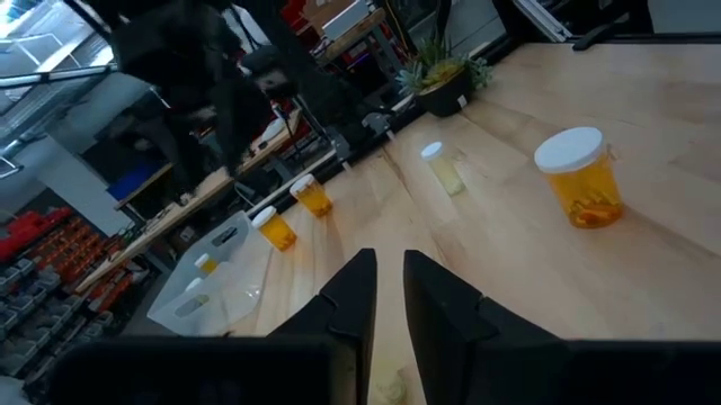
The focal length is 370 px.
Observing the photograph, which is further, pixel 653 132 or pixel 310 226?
pixel 310 226

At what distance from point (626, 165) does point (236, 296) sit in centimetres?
49.2

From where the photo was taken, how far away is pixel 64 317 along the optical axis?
3.39 meters

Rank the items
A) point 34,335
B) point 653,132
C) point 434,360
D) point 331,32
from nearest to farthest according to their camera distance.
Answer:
point 434,360 < point 653,132 < point 331,32 < point 34,335

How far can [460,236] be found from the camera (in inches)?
14.32

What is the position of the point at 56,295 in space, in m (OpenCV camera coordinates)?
(-3.001, 0.869, 3.529)

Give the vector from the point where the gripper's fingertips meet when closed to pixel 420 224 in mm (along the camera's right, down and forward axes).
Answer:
(56, 2, 315)

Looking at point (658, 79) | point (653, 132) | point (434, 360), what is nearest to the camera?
point (434, 360)

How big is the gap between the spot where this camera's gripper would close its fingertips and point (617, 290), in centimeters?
19.6

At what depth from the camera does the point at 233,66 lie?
31.6cm

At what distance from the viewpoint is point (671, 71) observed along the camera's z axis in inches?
14.43

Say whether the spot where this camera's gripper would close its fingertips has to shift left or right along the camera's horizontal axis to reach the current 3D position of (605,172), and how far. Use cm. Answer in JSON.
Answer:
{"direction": "right", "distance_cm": 15.9}

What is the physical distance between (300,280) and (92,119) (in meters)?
5.09

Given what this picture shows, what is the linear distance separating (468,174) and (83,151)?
208.13 inches

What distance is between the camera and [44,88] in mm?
4043

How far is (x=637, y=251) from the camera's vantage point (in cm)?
24.2

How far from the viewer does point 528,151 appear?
41.0 cm

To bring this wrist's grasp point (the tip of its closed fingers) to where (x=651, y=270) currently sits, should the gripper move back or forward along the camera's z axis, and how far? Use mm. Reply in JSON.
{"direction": "forward", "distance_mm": 117}

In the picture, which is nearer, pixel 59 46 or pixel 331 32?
pixel 331 32

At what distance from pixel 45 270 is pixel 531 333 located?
4671mm

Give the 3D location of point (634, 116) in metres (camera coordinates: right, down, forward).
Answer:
(0.261, -0.087, 0.348)

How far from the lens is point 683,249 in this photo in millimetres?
225

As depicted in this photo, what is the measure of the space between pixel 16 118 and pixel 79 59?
0.95 m

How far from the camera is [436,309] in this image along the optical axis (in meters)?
0.07

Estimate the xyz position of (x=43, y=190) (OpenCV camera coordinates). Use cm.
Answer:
(-376.7, -18.8, 424.3)

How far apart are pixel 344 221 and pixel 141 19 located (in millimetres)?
357

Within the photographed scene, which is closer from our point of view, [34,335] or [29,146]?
[34,335]
